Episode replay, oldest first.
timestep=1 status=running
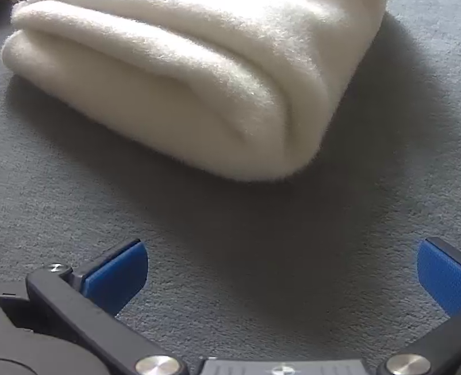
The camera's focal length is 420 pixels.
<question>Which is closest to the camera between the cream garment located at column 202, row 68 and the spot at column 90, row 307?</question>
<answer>The spot at column 90, row 307.</answer>
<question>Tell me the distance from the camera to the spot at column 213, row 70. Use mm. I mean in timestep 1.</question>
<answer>237 mm.</answer>
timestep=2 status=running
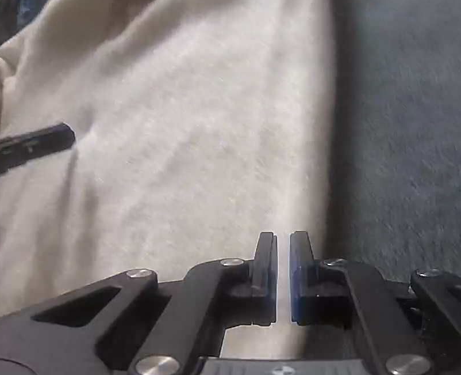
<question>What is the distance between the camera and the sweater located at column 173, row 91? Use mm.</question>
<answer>294 mm.</answer>
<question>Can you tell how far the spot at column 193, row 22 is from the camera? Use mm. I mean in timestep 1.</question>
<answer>253 mm.</answer>
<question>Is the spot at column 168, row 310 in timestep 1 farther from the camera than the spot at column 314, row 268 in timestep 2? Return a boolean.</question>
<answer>True</answer>
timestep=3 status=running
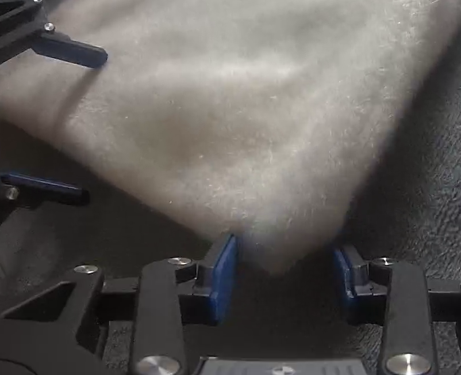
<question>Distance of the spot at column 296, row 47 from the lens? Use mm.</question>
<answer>213 mm.</answer>
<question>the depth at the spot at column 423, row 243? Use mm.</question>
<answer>151 mm.</answer>
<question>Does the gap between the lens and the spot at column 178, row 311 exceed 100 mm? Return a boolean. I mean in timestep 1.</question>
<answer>True</answer>
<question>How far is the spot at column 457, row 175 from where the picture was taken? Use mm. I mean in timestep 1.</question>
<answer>282 mm.</answer>
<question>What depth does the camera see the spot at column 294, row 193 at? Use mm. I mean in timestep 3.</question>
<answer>152 mm.</answer>
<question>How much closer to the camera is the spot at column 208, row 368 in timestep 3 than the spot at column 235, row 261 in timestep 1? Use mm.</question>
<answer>195 mm.</answer>
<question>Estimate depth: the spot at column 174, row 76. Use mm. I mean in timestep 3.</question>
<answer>242 mm.</answer>
